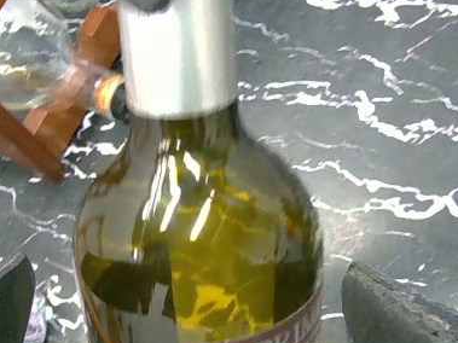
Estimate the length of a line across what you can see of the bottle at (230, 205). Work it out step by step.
Actual size ≈ 6.2 cm
Opposite edges: (82, 205), (312, 205)
Apparent size = 312 − 82 = 230 px
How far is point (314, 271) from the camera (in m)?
0.139
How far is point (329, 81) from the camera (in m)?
0.362
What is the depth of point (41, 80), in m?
0.375
